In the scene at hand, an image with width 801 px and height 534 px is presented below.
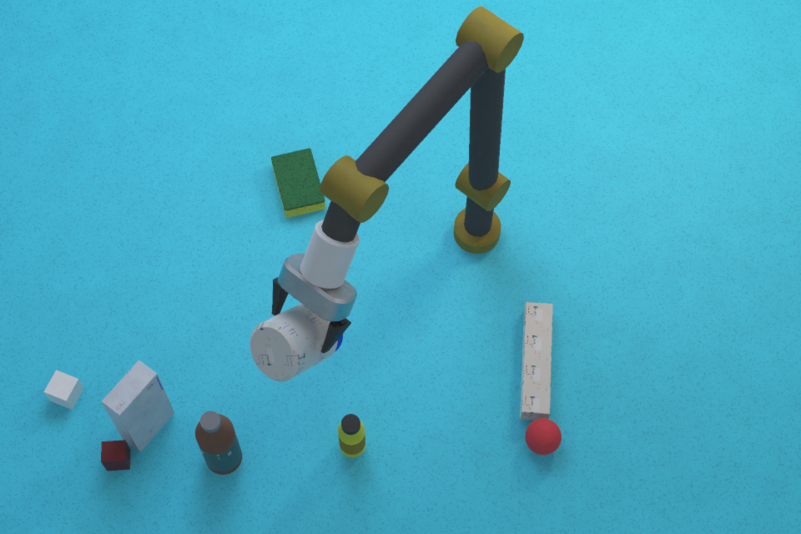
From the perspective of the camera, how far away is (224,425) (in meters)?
1.945

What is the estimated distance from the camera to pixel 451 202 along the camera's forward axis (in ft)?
7.497

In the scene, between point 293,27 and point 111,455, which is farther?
point 293,27

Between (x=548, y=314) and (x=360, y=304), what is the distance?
0.319 m

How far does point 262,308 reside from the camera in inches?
86.27

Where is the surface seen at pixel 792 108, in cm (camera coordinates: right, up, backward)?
(72.5, 29.2, -237.6)

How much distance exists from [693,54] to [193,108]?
0.944m

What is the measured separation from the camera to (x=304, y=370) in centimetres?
179.6

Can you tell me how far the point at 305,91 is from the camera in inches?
94.01

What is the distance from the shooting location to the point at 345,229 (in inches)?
66.99

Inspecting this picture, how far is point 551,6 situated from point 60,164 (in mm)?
972

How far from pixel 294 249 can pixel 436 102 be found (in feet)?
2.077

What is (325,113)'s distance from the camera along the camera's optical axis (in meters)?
2.366

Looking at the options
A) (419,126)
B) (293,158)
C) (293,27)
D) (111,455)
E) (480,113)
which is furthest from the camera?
(293,27)

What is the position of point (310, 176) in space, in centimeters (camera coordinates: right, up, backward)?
(-15.8, 16.0, -227.0)

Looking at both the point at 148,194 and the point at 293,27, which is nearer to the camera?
the point at 148,194

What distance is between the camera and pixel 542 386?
6.864ft
